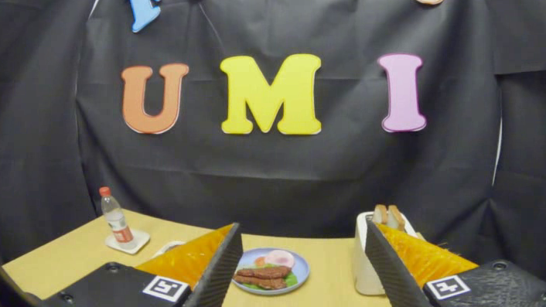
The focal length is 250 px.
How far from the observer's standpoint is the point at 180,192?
91.4 centimetres

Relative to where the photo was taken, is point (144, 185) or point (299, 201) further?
point (144, 185)

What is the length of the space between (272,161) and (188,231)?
0.404 metres

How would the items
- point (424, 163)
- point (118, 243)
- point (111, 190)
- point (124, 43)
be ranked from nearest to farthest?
point (118, 243) → point (424, 163) → point (124, 43) → point (111, 190)

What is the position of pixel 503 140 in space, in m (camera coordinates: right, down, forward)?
(0.837, -0.015, 0.618)

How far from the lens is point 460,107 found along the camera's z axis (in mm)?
680

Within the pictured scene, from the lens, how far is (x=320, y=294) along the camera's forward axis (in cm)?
47.0

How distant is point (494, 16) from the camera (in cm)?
48.9

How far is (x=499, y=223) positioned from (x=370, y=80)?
32.46 inches

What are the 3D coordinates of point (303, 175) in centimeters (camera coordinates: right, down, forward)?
(10.0, 8.4, 82.6)

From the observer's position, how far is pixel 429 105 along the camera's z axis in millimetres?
721

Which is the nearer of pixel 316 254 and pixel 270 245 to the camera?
pixel 316 254

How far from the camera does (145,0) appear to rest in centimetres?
81.2

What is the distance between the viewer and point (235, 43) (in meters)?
0.811

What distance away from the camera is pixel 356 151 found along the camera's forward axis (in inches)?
30.96

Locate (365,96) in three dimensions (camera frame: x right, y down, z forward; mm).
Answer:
(305, -214, 765)

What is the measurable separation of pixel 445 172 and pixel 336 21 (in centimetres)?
74.4

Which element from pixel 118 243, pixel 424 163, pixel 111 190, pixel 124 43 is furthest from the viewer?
pixel 111 190

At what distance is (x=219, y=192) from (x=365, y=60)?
0.744 meters

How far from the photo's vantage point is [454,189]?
2.419 ft

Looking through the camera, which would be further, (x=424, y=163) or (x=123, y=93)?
(x=123, y=93)

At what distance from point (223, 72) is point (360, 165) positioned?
60.8 cm

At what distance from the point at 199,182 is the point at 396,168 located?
70.0 cm
